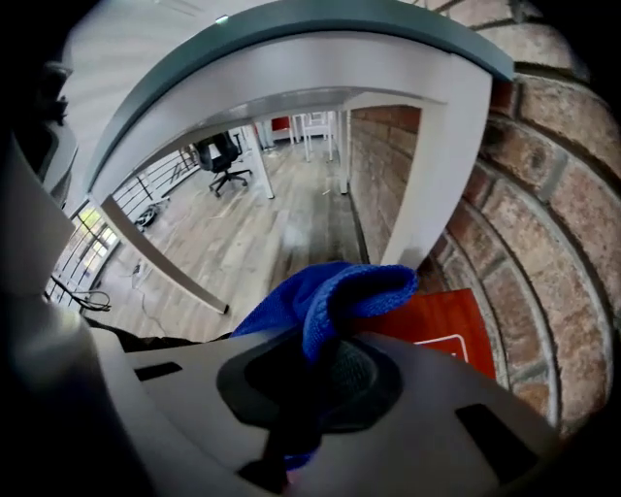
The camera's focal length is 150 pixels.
Next, the distance between the office chair at pixel (x=225, y=156) and the spot at pixel (x=362, y=254). Round it. Answer in a sentence.
=> The distance of the office chair at pixel (x=225, y=156) from the spot at pixel (x=362, y=254) is about 78 inches.
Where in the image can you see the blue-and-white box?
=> I can't see the blue-and-white box here.
